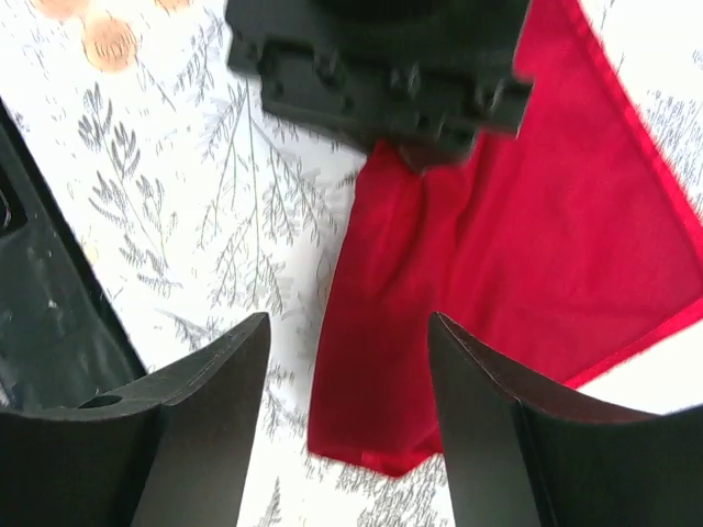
> Find the depth of point (520, 94). Use m. Answer in a sentence.
I'd say 0.102 m.
> Need the farther of point (389, 15) and point (86, 328) from the camera. Tell me briefly.
Probably point (86, 328).
> Depth of point (342, 18) from the viewer? Use m. Tell me briefly.
Around 0.104 m.
